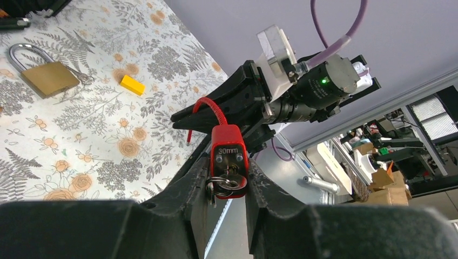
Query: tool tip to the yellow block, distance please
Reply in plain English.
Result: Around 44.3 centimetres to the yellow block.
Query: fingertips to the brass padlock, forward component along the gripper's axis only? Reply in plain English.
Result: 24.3 centimetres ahead.
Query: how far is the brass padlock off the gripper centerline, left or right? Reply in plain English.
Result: Roughly 30.9 centimetres left for the brass padlock.
